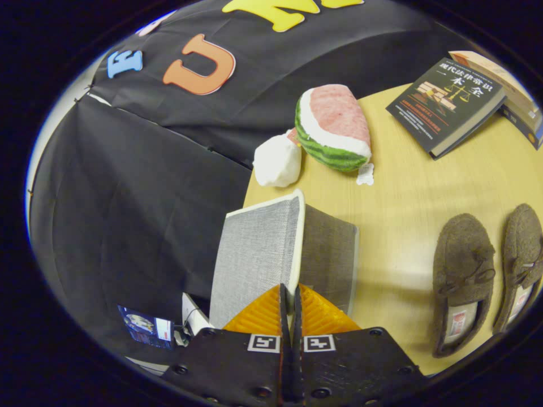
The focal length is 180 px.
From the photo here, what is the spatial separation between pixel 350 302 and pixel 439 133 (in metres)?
0.358

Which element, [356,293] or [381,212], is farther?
[381,212]

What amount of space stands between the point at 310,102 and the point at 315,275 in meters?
0.384

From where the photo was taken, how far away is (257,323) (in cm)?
8.3

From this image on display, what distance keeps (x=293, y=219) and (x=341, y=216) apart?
0.684 ft

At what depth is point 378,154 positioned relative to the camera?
322mm

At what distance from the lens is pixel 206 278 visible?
0.978m

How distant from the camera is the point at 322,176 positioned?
432 millimetres

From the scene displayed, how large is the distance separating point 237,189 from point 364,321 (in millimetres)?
985

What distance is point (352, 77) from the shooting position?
16.03 inches

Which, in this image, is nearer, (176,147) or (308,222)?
(308,222)

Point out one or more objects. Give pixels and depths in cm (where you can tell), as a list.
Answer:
- pale wooden table (429, 186): 21.7 cm
- red-and-green striped watermelon toy (335, 129): 29.2 cm
- grey woven storage box (264, 254): 19.1 cm
- dark book (444, 104)

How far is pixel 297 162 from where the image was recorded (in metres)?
0.459

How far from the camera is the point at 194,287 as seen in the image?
937 millimetres

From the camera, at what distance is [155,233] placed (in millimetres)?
829

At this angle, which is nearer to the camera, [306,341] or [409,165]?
[306,341]

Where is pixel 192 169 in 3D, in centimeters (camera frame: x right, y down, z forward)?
(-44.1, -21.4, 92.5)

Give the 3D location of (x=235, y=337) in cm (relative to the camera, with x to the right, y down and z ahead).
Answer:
(-2.1, 7.3, 6.3)
